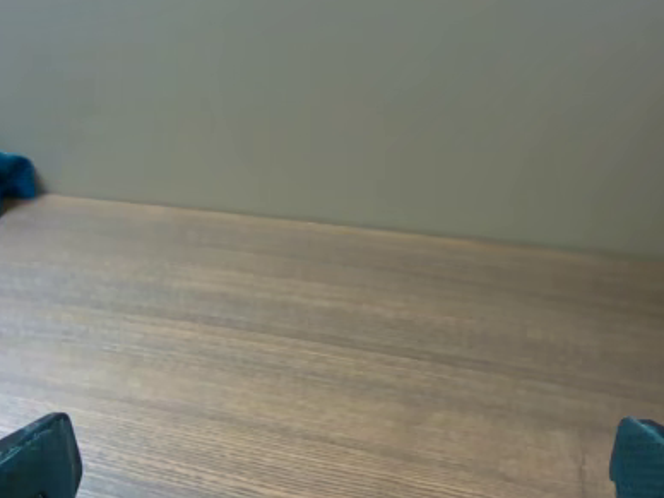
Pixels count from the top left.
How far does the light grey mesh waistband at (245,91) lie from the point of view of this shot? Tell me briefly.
This image doesn't seem to have a light grey mesh waistband in it.
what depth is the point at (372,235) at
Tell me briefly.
Estimated at 62.9 cm.
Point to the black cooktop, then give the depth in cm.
I don't see any black cooktop in this image.
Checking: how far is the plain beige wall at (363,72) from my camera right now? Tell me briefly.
I'd estimate 56.2 cm.
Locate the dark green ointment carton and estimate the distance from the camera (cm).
This photo doesn't show any dark green ointment carton.
